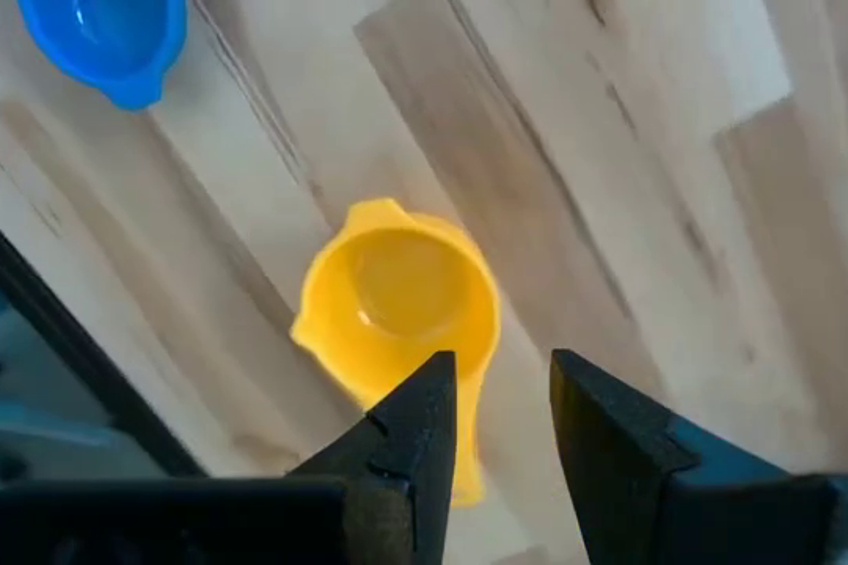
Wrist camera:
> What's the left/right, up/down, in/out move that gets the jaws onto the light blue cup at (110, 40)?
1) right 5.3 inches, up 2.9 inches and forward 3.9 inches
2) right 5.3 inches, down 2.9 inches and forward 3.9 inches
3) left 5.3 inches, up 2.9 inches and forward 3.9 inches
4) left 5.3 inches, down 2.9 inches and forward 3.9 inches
3)
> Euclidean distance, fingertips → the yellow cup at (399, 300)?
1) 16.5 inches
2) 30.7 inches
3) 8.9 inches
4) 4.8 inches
4)
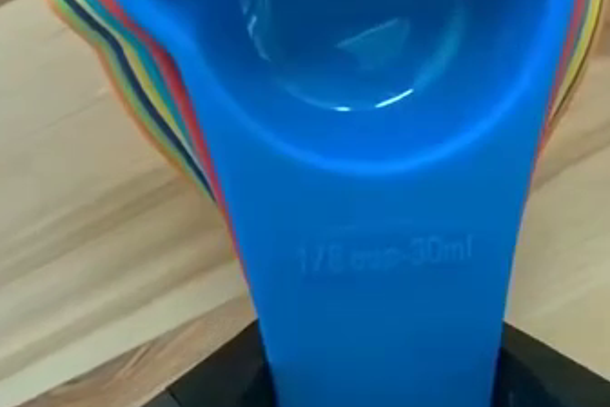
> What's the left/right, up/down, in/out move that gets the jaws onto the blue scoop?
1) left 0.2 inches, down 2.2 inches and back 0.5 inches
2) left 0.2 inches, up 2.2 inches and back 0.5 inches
2)
